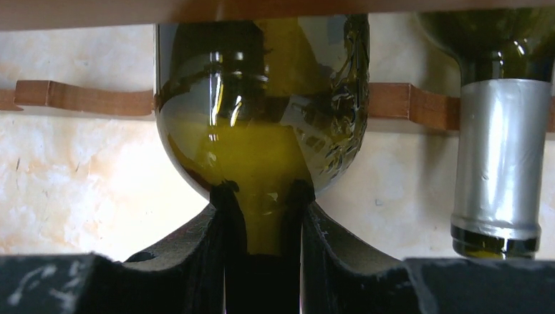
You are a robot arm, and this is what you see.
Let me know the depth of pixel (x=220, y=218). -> 105 millimeters
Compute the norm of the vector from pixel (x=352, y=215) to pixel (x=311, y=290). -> 73 millimeters
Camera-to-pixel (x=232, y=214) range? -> 105 millimeters
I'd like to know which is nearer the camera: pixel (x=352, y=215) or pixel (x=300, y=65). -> pixel (x=300, y=65)
